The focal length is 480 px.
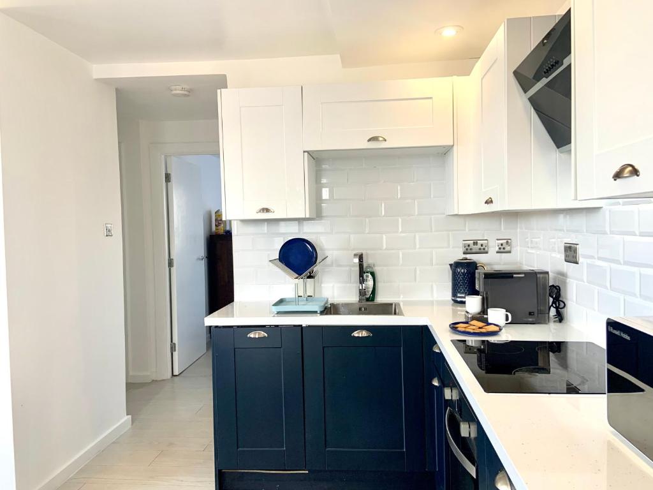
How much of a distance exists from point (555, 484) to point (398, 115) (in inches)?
85.0

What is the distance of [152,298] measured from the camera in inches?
176

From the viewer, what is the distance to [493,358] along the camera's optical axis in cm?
166

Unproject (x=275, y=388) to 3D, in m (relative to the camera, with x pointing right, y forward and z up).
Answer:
(-0.27, 2.51, -0.76)

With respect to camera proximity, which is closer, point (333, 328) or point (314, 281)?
point (333, 328)

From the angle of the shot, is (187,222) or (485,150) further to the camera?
(187,222)

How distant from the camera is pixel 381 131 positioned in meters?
2.69

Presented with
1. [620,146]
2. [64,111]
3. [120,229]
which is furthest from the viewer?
[120,229]

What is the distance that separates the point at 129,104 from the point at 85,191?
1130mm

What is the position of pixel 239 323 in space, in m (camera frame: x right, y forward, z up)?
(-0.46, 2.51, -0.41)

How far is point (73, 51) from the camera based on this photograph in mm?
2875

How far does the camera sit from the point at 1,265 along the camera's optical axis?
89.7 inches

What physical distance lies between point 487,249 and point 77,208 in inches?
99.4

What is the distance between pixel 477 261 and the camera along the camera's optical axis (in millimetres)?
2994

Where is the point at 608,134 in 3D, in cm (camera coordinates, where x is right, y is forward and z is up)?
(63, 106, 25)

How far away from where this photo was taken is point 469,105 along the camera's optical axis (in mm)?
2566

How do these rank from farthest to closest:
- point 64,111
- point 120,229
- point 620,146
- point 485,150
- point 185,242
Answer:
point 185,242, point 120,229, point 64,111, point 485,150, point 620,146

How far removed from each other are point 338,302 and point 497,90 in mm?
1539

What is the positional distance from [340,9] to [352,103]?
0.58m

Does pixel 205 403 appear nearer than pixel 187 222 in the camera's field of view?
Yes

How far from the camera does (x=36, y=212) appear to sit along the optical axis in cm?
250

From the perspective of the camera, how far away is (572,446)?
101 centimetres

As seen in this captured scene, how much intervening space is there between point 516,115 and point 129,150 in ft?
11.8
